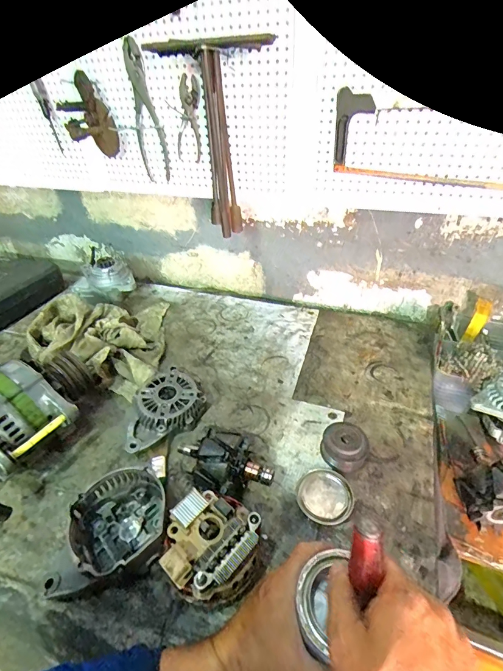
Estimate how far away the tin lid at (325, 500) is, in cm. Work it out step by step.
Edges: (295, 498), (354, 498)
Real size ≈ 8.1 cm
Size in pixels = 354 - 295 = 59 px
Focal length ≈ 350 px
Depth = focal length · real size / size in pixels = 350 · 8.1 / 59 = 48.1 cm
